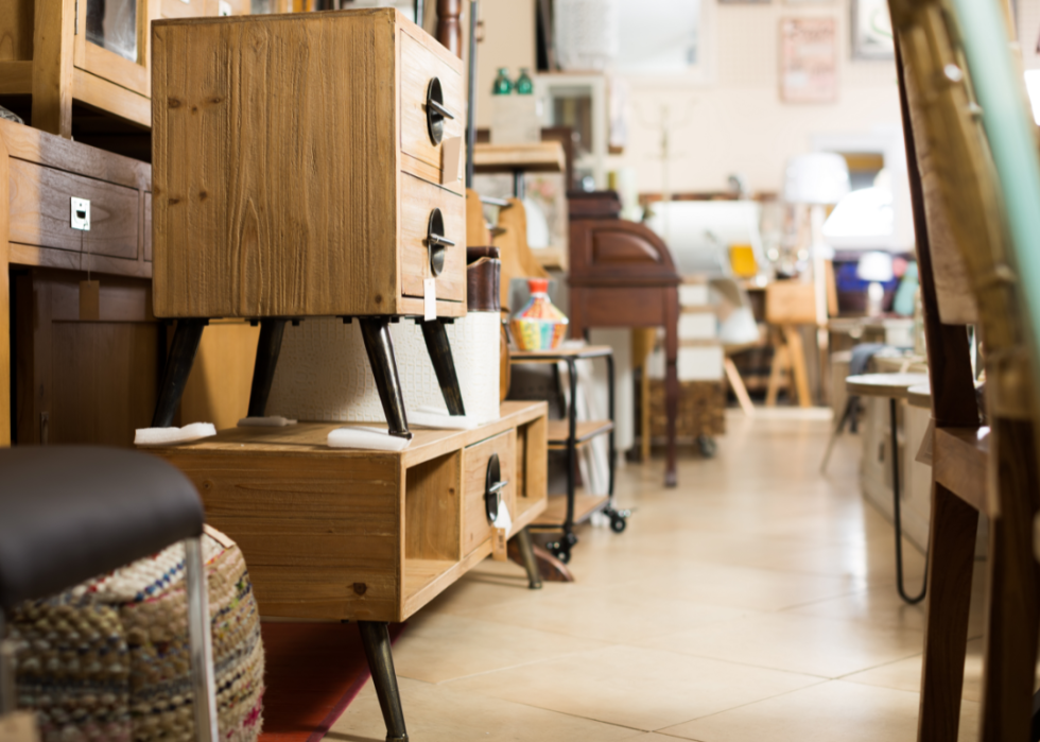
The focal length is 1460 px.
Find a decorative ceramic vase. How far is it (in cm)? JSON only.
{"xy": [538, 320], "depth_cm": 335.4}
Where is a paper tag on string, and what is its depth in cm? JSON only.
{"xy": [501, 533], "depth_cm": 259.5}
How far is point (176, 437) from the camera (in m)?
2.204
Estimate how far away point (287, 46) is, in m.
2.174
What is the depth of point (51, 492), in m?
1.536
